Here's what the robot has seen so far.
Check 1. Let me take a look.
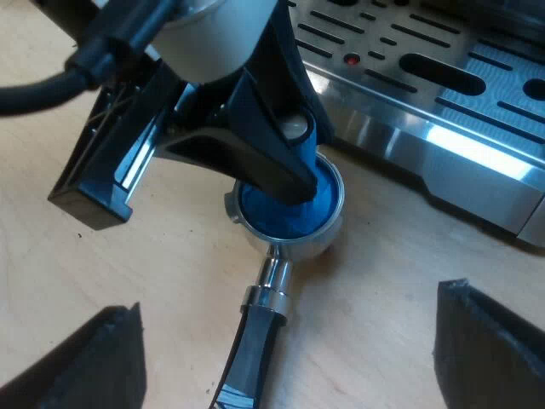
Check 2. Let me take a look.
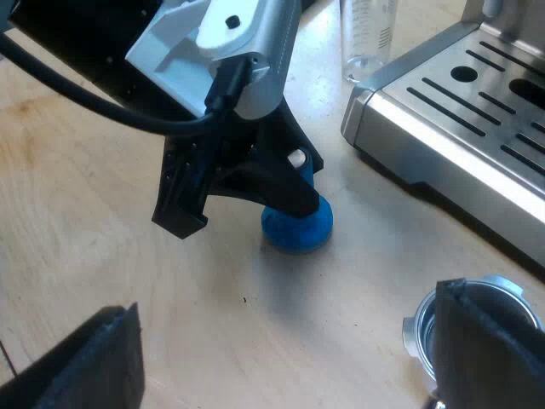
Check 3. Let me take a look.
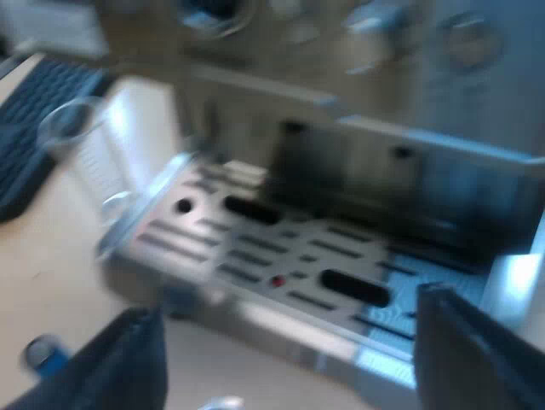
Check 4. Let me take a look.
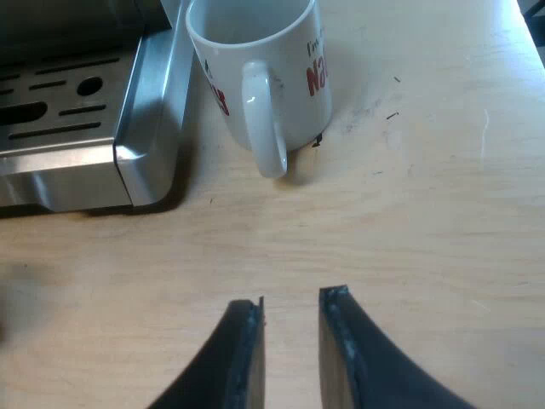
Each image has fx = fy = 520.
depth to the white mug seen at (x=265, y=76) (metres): 0.296
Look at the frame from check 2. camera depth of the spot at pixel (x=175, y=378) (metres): 0.312
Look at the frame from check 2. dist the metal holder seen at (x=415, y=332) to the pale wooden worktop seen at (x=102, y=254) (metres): 0.227
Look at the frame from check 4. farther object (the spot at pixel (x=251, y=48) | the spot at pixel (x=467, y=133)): spot at pixel (x=467, y=133)
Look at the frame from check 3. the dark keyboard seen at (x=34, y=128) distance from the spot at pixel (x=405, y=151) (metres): 0.454
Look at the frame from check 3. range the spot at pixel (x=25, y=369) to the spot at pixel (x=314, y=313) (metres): 0.250
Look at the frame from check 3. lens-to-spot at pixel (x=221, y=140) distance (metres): 0.452
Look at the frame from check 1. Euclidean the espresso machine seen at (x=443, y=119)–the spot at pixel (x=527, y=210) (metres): 0.070
